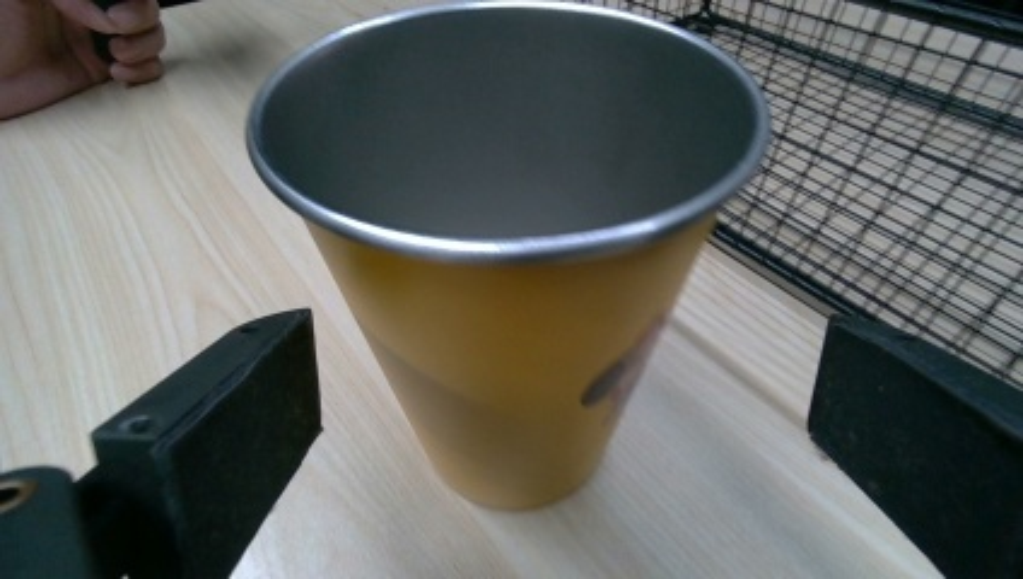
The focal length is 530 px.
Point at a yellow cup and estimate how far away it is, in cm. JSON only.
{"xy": [507, 278], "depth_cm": 6.6}
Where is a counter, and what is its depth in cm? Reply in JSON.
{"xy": [109, 254], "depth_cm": 22.9}
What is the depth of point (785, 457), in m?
0.163
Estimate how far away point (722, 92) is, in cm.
9.5
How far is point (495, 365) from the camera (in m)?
0.084
